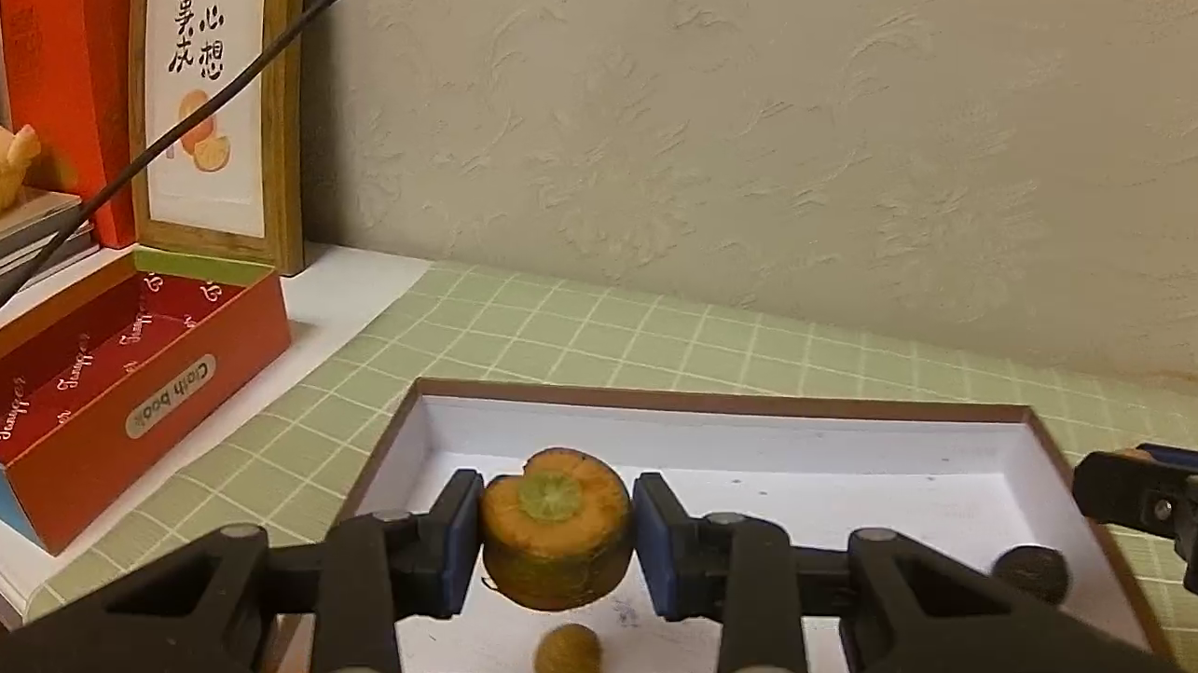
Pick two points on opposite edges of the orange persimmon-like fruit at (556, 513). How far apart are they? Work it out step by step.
True span ≈ 3.5 cm
Edge pixels: (553, 448), (561, 610)
Span in the image = √((561 − 553)² + (610 − 448)²) = 162 px
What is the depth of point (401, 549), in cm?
10.8
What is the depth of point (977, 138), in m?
0.41
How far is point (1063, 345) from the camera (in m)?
0.43
